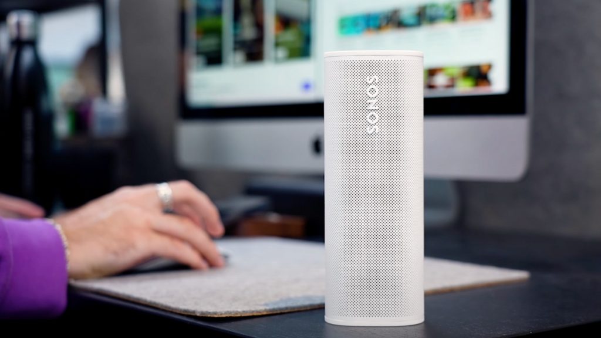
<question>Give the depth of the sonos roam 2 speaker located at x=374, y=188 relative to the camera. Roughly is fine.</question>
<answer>around 83 centimetres</answer>
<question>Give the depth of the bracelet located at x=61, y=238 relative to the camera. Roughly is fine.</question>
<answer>around 104 centimetres</answer>
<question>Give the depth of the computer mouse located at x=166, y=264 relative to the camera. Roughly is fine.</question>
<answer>around 111 centimetres</answer>
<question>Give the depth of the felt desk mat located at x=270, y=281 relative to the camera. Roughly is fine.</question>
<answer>around 101 centimetres</answer>
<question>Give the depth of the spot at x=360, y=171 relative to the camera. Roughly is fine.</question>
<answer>around 83 centimetres</answer>
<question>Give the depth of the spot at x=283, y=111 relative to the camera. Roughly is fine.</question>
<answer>around 143 centimetres</answer>
